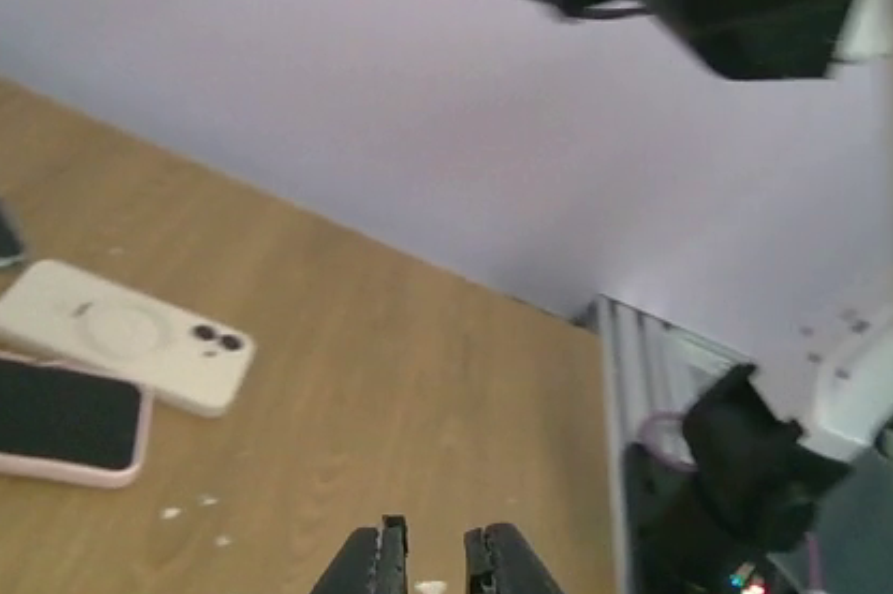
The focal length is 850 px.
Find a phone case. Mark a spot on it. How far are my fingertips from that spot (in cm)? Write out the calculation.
Where the fingertips would meet: at (434, 576), depth ≈ 9.5 cm
Phone case: at (61, 309), depth ≈ 51.3 cm
Forward = object depth − fingertip depth = 51.3 − 9.5 = 41.8 cm
Right of the fingertips ≈ -22.5 cm
Down from the fingertips ≈ -1.3 cm
Straight-line distance = √(forward² + right² + down²) = √(41.8² + (-22.5)² + (-1.3)²) = 47.5 cm
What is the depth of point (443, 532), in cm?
51.1
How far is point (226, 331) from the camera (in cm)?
55.9
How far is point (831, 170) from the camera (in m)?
0.73
